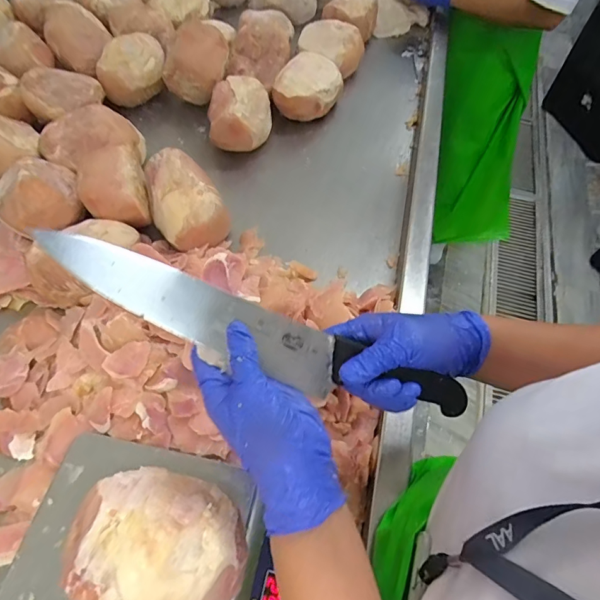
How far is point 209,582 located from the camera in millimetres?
285

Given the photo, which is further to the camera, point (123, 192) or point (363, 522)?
point (123, 192)

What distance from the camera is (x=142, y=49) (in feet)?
2.81

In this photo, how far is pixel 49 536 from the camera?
37.3 centimetres

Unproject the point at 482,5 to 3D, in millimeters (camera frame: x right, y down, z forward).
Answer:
(390, -628, 919)

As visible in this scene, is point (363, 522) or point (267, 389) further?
point (363, 522)

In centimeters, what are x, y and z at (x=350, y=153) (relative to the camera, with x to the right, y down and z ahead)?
(9.6, -27.7, 81.3)

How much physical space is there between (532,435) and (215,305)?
0.23m

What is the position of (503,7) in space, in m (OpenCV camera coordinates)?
(0.418, -0.600, 0.884)

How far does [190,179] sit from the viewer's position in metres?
0.63

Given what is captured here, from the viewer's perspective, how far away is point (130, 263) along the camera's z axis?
0.31 m

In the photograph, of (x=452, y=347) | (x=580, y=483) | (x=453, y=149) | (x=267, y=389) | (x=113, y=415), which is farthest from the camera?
(x=453, y=149)

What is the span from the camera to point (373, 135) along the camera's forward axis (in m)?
0.84

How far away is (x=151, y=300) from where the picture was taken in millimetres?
315

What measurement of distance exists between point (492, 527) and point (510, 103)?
1169mm

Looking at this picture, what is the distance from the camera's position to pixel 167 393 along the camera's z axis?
0.48 meters

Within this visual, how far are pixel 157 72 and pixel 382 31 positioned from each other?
23.15 inches

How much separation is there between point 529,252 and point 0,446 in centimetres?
182.8

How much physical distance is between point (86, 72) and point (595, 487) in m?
0.94

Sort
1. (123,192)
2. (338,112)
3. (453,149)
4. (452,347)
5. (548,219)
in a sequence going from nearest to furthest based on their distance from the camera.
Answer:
(452,347) < (123,192) < (338,112) < (453,149) < (548,219)

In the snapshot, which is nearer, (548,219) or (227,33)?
(227,33)

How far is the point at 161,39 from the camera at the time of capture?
0.91 meters

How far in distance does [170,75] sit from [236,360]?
72.5 cm
